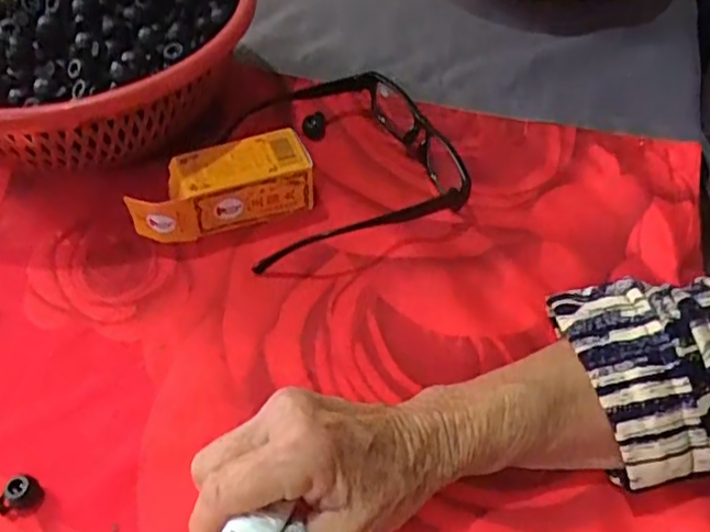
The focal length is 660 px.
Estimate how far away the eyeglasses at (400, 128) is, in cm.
45.0
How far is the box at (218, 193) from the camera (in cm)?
42.2
